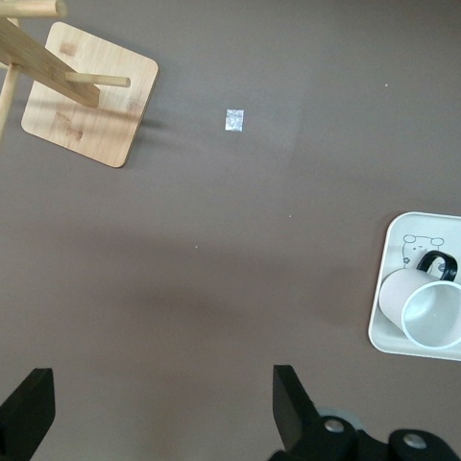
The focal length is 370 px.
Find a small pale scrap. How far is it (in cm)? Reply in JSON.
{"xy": [234, 120], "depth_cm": 53.5}
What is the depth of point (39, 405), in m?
0.136
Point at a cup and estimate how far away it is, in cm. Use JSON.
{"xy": [430, 307], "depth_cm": 56.6}
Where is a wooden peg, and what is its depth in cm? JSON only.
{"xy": [76, 77], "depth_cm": 39.6}
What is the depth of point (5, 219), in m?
0.574
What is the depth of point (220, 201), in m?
0.554
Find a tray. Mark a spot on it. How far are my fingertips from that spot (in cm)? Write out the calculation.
Where the fingertips would meet: at (165, 375), depth: about 16.4 cm
Tray: at (415, 234), depth: about 54.8 cm
Forward = object depth - fingertip depth = 54.8 - 16.4 = 38.4 cm
Right of the fingertips: about 34.6 cm
Down from the fingertips: about -6.2 cm
Total distance = sqrt(forward^2 + right^2 + down^2) = sqrt(38.4^2 + 34.6^2 + (-6.2)^2) = 52.1 cm
